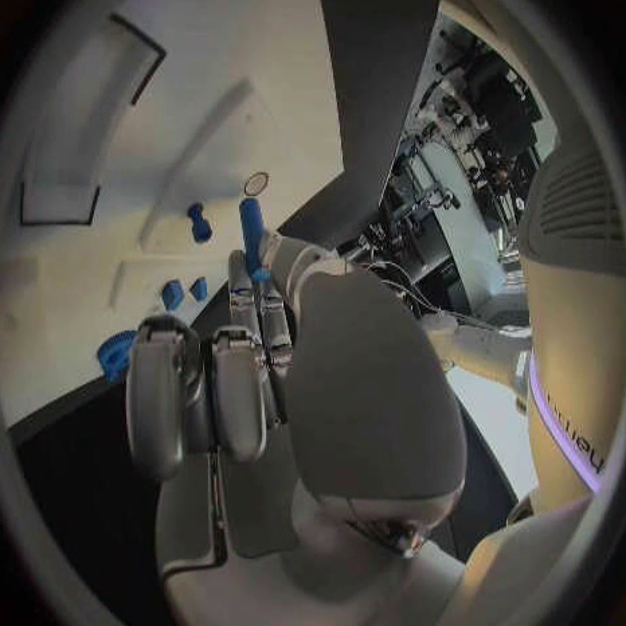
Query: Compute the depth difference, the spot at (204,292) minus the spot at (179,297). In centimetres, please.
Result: 4.3 cm.
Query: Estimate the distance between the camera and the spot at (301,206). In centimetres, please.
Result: 22.1 cm.
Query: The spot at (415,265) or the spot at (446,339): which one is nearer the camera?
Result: The spot at (446,339).
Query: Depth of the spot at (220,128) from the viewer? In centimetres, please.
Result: 7.2 cm.
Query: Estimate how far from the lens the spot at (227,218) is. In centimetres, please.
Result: 14.1 cm.
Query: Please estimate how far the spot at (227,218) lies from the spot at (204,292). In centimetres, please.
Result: 8.7 cm.
